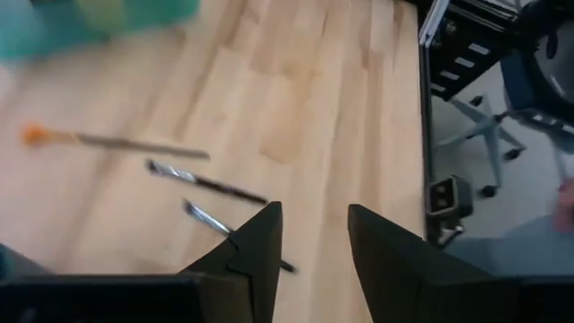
Q: What's the depth to the thin orange-tipped dark-handled brush at pixel [39, 135]? Give it in inches. Just the number.
A: 11.2
Q: For alignment with the thin orange-tipped dark-handled brush at pixel [39, 135], would you move the gripper left or right?
A: left
